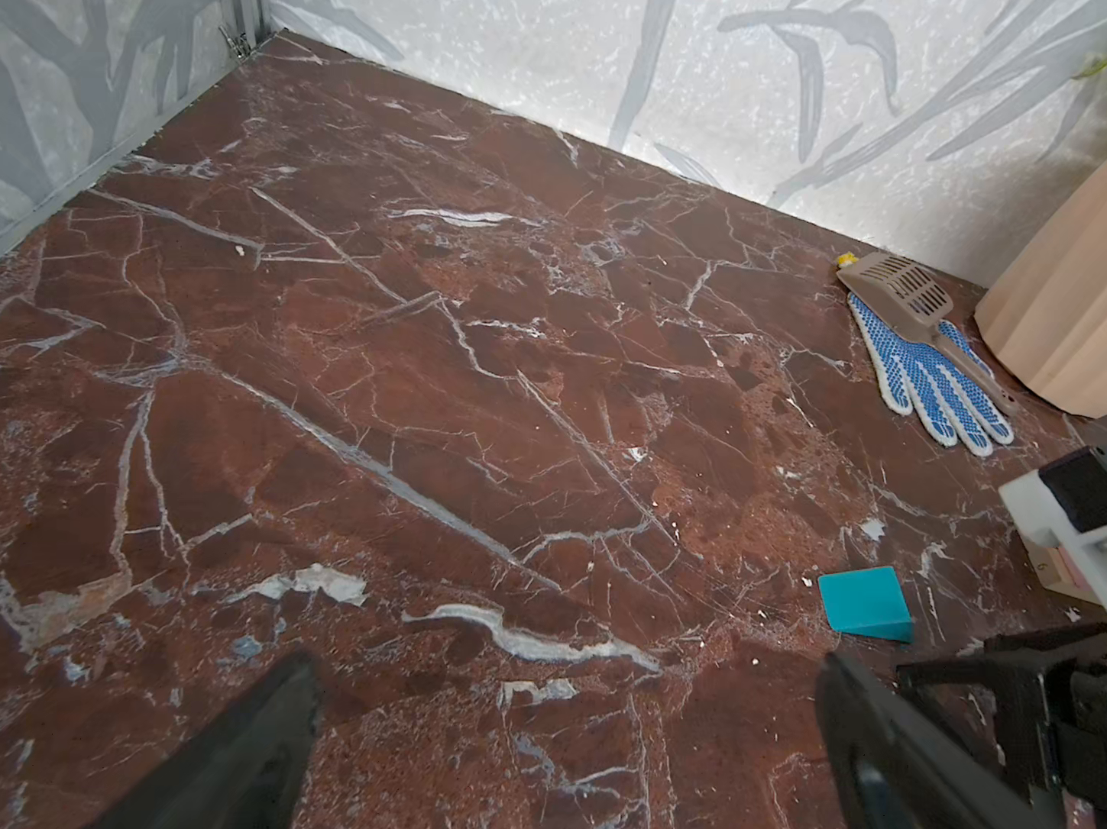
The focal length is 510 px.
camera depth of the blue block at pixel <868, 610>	30.4 cm
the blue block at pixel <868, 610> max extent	5.0 cm
